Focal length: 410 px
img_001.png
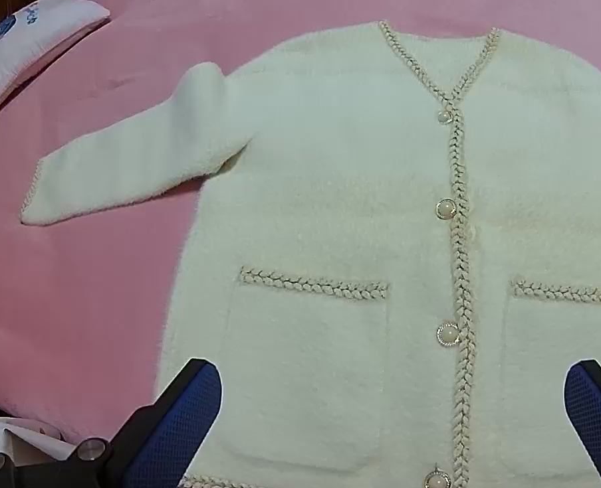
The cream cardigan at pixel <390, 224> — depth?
0.405 metres

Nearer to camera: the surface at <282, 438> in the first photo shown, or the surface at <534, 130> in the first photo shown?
the surface at <282, 438> in the first photo shown

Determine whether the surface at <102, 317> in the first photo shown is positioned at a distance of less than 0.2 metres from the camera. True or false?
false

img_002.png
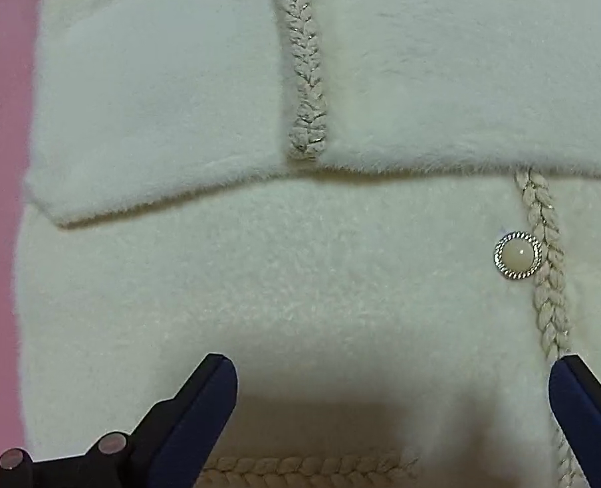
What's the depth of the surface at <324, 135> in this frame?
0.208 metres

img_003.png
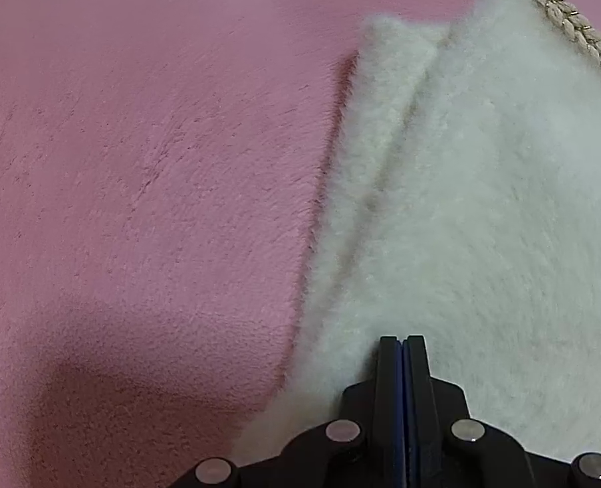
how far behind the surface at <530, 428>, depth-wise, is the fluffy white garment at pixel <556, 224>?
0.021 metres

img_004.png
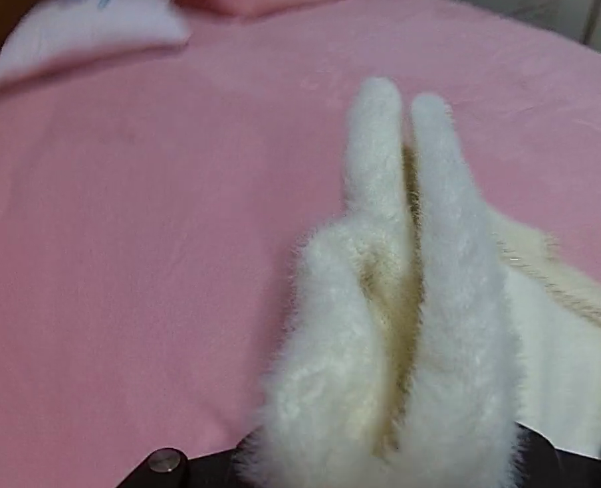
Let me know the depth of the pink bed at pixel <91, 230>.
0.303 metres

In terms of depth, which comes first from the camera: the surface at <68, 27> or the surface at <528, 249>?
the surface at <528, 249>

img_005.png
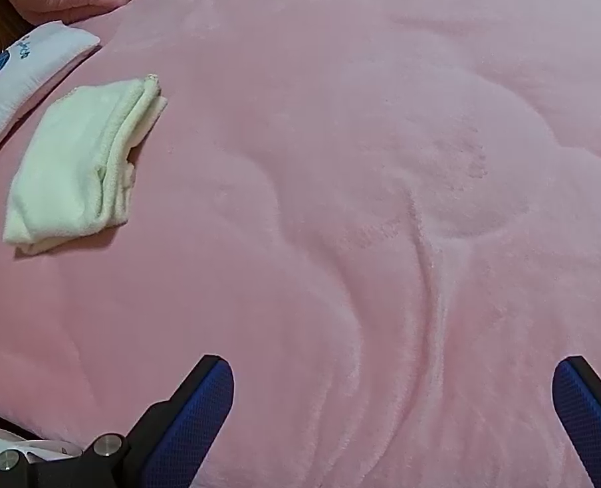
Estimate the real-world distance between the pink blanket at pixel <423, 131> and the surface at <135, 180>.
0.432 metres

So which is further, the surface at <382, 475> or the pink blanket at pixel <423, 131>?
the pink blanket at pixel <423, 131>

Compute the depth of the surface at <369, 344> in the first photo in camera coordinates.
0.356 metres

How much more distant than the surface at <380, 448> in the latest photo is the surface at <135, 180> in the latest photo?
0.245 metres

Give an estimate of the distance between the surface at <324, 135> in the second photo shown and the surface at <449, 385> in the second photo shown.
0.140 metres

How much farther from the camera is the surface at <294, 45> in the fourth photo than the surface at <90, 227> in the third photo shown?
0.469 metres

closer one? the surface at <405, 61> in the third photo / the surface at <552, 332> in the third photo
the surface at <552, 332> in the third photo

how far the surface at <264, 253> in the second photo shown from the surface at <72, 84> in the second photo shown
0.199 metres

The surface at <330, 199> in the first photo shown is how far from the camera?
0.433 metres

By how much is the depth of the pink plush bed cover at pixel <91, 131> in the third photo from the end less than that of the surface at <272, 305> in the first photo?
0.245 metres

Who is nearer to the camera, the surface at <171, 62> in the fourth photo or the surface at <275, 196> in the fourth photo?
the surface at <275, 196> in the fourth photo

